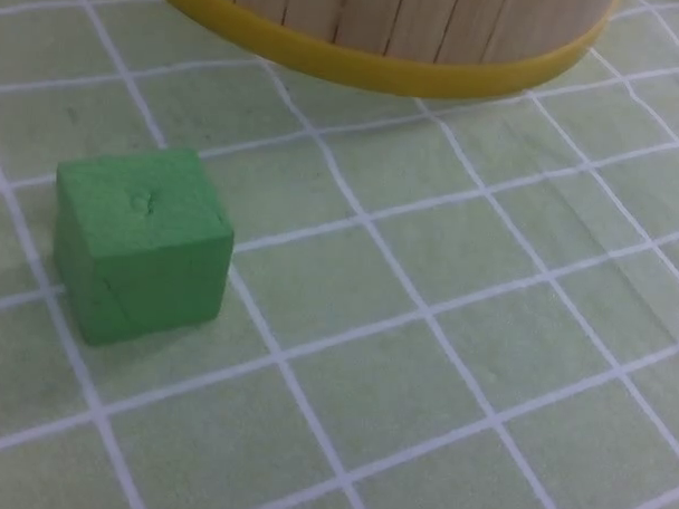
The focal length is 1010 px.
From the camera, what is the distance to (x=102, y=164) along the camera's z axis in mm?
260

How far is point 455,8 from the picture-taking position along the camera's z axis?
337 millimetres

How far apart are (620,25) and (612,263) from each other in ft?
0.475

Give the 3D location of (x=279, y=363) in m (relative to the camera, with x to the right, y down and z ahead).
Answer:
(-0.016, 0.029, 0.274)

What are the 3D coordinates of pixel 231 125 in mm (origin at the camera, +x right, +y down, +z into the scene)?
(-35, -42, 329)

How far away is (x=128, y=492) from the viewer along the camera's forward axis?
24.1 cm

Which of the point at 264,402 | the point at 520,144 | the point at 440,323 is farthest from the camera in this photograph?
the point at 520,144

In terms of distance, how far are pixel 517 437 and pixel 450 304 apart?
46 mm

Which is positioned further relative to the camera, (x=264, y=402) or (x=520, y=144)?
(x=520, y=144)

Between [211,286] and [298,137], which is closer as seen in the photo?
[211,286]

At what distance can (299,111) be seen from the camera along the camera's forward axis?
1.118ft

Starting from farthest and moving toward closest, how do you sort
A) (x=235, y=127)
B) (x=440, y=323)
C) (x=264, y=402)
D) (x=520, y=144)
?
1. (x=520, y=144)
2. (x=235, y=127)
3. (x=440, y=323)
4. (x=264, y=402)

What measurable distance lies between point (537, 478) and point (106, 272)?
123mm

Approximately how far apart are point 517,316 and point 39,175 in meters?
0.145

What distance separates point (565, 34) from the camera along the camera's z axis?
1.213 feet

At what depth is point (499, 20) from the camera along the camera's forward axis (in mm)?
345

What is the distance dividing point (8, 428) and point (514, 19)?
0.691ft

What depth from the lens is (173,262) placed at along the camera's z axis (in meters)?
0.253

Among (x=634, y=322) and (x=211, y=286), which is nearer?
(x=211, y=286)

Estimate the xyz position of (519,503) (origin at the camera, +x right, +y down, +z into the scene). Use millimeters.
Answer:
(47, 65, 261)

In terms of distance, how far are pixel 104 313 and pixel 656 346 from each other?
164 millimetres

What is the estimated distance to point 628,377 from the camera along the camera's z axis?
29.6 cm

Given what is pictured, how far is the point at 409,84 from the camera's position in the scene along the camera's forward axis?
35.6 cm
